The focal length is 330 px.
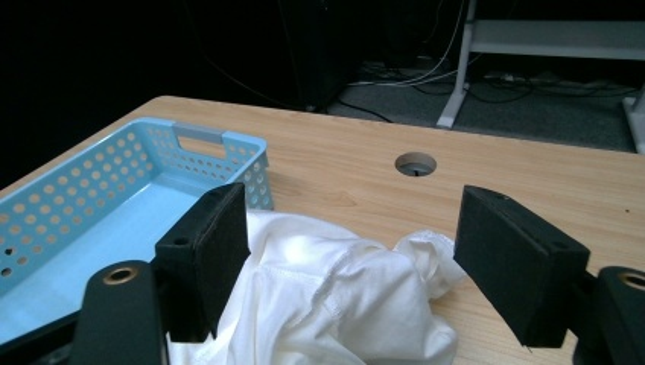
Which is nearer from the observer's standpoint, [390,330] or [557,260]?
[557,260]

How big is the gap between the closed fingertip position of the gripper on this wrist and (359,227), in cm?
23.8

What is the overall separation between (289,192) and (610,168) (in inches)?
14.34

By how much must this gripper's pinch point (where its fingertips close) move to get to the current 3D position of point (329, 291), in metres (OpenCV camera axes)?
(-0.005, 0.054, 0.071)

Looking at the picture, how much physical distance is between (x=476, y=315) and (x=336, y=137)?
0.966 ft

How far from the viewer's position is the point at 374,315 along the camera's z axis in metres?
0.195

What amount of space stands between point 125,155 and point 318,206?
0.822 ft

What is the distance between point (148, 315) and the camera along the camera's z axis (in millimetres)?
52

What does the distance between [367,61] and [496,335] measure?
2056mm

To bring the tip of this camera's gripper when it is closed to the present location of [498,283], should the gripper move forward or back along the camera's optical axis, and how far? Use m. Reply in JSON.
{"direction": "back", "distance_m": 0.033}

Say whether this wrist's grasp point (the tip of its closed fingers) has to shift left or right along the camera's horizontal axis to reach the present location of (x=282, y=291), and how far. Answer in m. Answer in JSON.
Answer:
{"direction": "left", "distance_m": 0.031}

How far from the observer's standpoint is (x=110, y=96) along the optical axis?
4.020 feet

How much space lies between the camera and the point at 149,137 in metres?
0.421

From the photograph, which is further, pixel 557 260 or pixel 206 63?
pixel 206 63

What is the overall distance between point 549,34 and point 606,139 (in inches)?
20.78

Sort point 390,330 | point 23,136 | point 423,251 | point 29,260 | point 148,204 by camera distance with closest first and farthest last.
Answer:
point 390,330 → point 423,251 → point 29,260 → point 148,204 → point 23,136

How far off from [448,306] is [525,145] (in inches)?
10.20

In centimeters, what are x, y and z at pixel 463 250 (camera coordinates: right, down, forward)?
(4.1, 2.0, 9.5)

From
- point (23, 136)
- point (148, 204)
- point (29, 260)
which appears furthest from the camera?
point (23, 136)

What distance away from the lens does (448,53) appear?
183.4 centimetres

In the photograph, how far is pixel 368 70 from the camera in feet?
6.761

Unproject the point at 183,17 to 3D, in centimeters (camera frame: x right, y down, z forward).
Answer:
(-59.2, -70.5, 140.6)

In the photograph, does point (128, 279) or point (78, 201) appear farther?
point (78, 201)

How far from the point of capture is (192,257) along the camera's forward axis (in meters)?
0.066

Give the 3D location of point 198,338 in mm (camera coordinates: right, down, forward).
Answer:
(-27, 34, 71)

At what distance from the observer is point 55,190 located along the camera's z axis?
351 millimetres

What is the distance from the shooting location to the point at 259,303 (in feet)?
0.609
